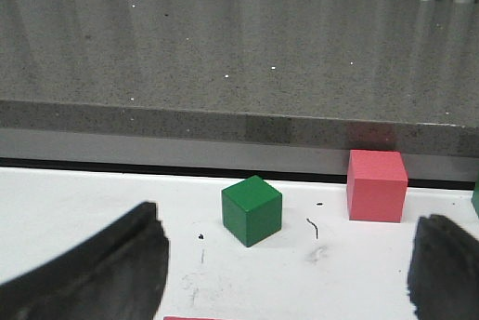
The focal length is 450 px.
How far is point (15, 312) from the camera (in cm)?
6.5
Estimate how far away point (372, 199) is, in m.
0.51
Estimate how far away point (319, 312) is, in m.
0.41
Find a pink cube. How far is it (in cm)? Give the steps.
Position in the image: (376, 177)
Endpoints: (376, 221), (378, 151)
Apparent span = sqrt((378 - 376)^2 + (221 - 151)^2) = 70 px
Physical span ≈ 8.1 cm
Distance = focal length * physical span / apparent span = 450 * 8.1 / 70 = 52.1 cm
